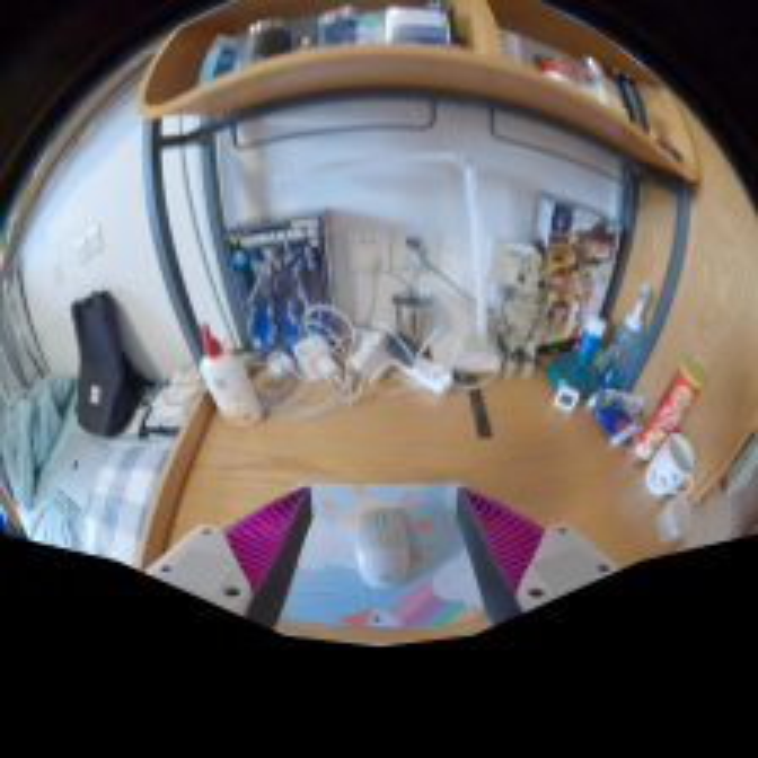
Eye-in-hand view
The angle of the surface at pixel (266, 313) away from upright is 0 degrees.
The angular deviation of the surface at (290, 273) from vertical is 0 degrees.
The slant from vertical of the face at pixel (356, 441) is 90 degrees.
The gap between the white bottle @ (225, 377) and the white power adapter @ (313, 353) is 11.3 cm.
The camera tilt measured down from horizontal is 42 degrees.
